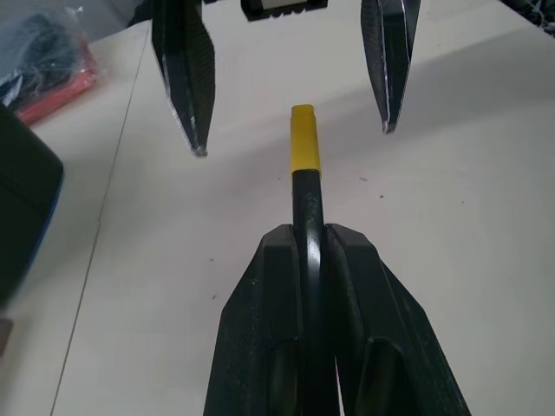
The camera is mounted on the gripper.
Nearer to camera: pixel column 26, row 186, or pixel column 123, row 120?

Pixel column 26, row 186.

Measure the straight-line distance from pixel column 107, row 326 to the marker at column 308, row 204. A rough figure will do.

19 centimetres.

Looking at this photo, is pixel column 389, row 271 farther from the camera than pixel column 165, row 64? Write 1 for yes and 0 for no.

0

